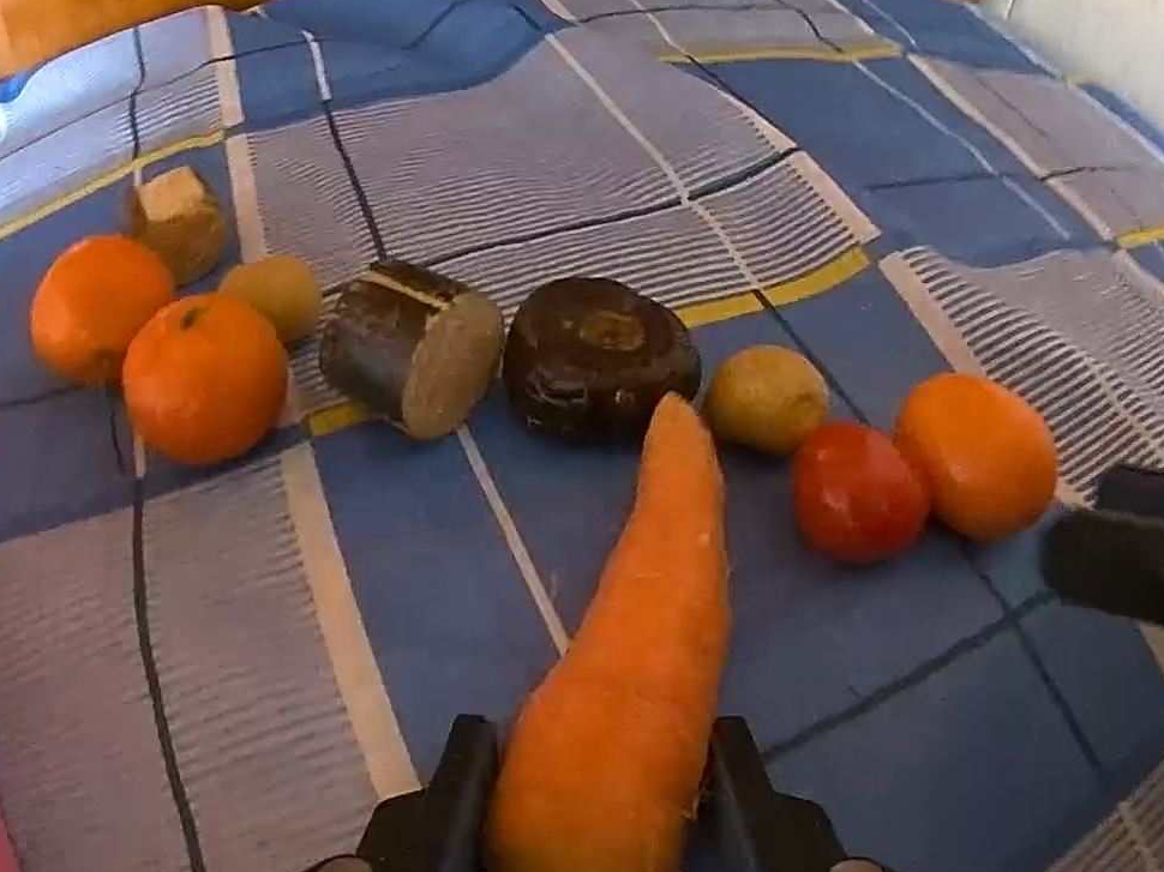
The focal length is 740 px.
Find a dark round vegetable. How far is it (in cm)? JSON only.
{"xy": [600, 358], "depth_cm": 15.2}
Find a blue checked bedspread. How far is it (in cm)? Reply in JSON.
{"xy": [964, 283], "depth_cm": 19.0}
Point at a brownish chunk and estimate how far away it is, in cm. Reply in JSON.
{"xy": [178, 223], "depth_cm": 16.8}
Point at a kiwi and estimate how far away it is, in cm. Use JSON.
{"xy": [766, 400], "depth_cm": 15.3}
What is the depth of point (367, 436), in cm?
16.3
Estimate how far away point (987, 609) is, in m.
0.147
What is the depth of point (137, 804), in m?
0.113
